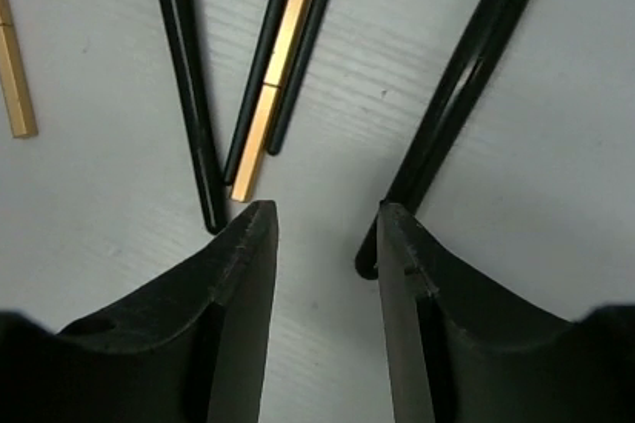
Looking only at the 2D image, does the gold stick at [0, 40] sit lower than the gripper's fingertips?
No.
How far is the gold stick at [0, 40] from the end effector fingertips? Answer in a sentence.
Distance from the claw tips to the gold stick at [0, 40] is estimated at 0.137 meters.
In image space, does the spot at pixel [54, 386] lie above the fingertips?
No.
